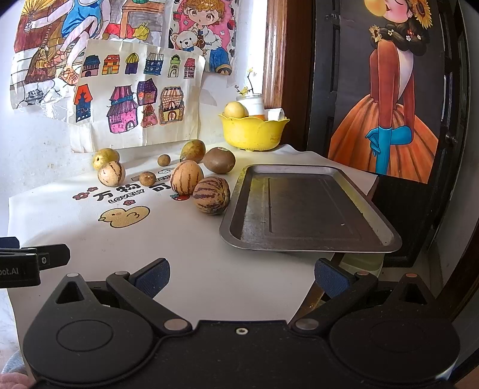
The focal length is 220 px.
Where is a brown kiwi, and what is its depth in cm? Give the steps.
Pixel: (219, 160)
Endpoints: (205, 153), (233, 167)
Size in the image = sqrt((233 - 205)^2 + (167 - 153)^2) = 31 px
Actual size ≈ 6.2 cm
Distance = focal length * actual size / size in the image = 220 * 6.2 / 31 = 44.0 cm
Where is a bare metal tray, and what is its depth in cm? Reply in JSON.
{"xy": [299, 242], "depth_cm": 22.5}
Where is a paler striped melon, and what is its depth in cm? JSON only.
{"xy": [186, 177], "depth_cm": 31.7}
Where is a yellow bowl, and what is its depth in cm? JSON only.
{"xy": [253, 133], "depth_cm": 57.6}
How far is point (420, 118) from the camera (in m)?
0.732
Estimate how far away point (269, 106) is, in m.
0.695
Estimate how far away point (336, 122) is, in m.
0.830
